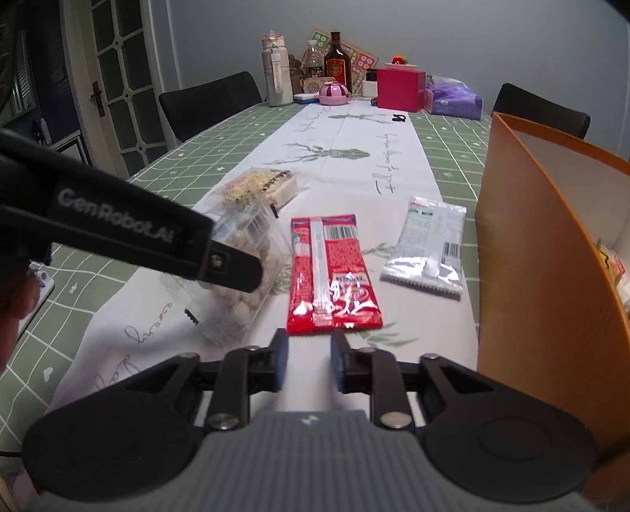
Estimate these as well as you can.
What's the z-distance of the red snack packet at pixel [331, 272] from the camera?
Roughly 21.7 cm.

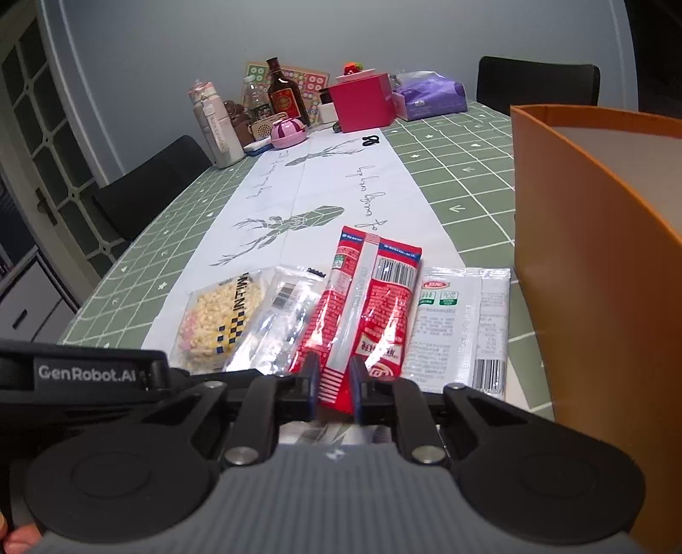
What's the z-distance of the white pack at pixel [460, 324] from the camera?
Roughly 17.6 cm.

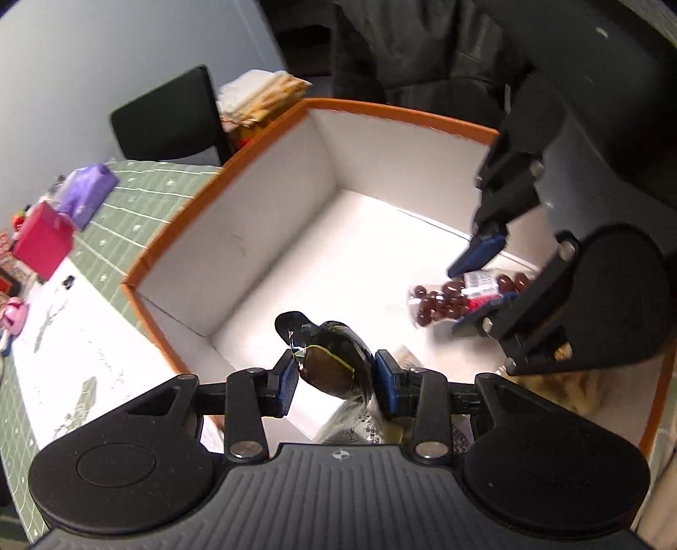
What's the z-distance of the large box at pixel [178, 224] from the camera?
Roughly 20.3 cm.

